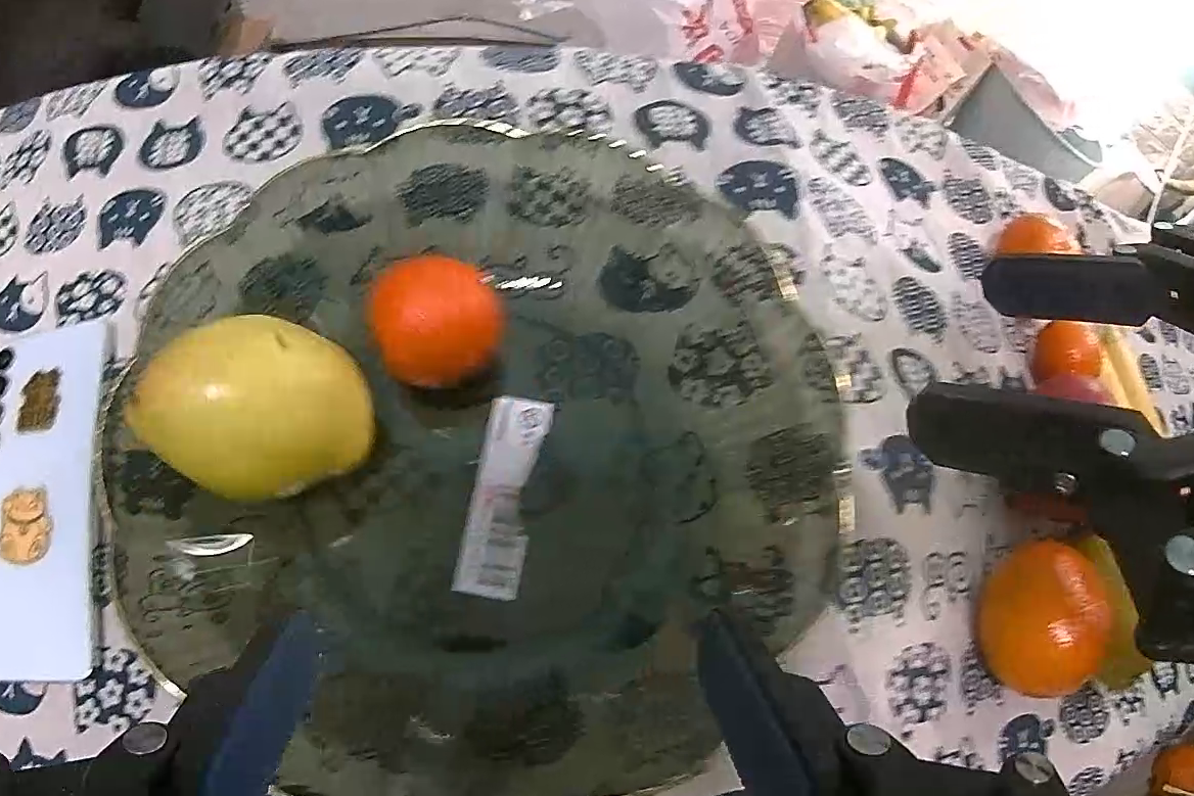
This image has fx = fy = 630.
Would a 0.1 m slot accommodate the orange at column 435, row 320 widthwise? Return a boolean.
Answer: true
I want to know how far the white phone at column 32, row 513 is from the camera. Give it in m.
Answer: roughly 0.20 m
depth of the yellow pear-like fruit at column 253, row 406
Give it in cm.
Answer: roughly 17 cm
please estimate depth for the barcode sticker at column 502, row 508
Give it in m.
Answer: roughly 0.22 m
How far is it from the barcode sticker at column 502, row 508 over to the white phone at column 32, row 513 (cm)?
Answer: roughly 19 cm
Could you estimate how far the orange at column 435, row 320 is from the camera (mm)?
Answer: roughly 201 mm
